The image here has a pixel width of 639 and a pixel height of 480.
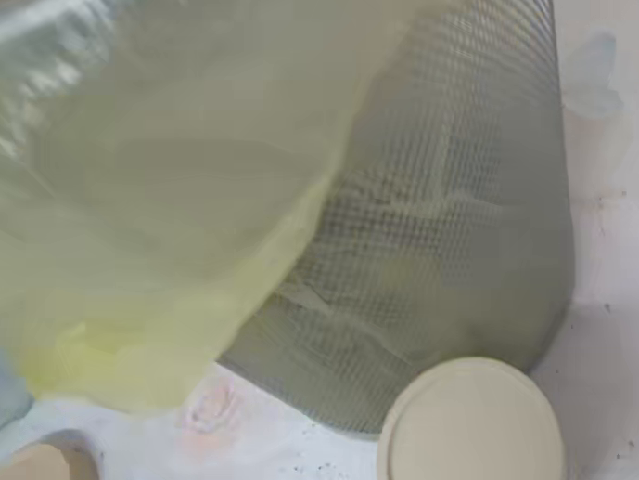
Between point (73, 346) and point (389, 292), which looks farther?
point (389, 292)

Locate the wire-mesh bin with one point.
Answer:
(467, 203)

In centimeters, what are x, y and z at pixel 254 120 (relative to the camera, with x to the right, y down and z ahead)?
(-1.3, -2.5, 15.0)

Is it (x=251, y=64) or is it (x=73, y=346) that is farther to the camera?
(x=73, y=346)

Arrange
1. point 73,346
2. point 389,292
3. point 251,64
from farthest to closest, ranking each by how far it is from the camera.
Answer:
point 389,292 → point 73,346 → point 251,64

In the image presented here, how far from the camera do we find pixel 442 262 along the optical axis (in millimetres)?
237

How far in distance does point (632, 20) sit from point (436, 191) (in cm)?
33.7

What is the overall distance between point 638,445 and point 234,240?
23.6cm

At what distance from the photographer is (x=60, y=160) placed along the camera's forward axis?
141 millimetres

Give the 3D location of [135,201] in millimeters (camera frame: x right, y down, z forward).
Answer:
(-39, -8, 153)

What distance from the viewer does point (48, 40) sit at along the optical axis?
0.420 feet

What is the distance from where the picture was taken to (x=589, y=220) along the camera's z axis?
368 millimetres

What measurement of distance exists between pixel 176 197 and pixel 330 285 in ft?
0.247

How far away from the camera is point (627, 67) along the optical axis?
1.373 feet

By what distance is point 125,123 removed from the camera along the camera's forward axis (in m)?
0.141

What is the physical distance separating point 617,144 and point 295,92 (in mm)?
316

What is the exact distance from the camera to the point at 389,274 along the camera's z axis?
0.743 feet

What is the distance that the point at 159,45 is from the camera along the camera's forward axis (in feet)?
0.436
